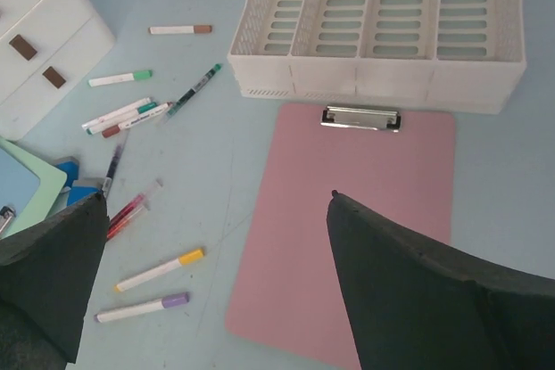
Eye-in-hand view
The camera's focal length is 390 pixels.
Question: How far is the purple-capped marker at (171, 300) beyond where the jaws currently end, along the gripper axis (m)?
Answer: 0.072 m.

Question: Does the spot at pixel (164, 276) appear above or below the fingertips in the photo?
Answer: Below.

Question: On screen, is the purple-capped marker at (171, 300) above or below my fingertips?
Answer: Below.

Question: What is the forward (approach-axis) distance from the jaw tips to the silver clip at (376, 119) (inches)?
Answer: 10.4 in.

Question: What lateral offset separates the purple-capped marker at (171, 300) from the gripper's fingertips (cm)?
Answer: 5.7 cm to the left.

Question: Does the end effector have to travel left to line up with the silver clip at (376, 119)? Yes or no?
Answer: No.

